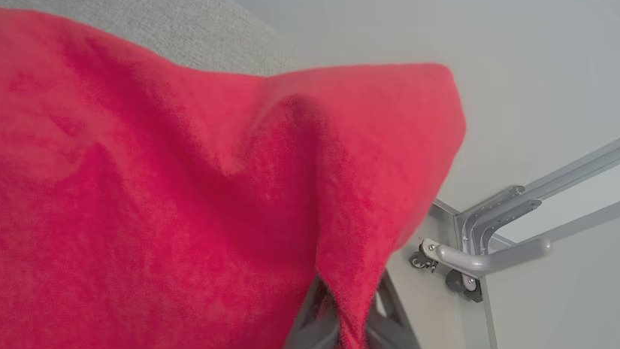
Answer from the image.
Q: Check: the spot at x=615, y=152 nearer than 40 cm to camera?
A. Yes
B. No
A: B. No
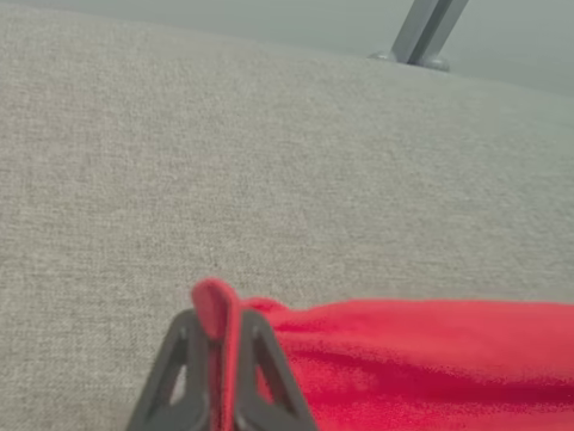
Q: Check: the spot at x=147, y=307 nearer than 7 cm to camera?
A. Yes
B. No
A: B. No
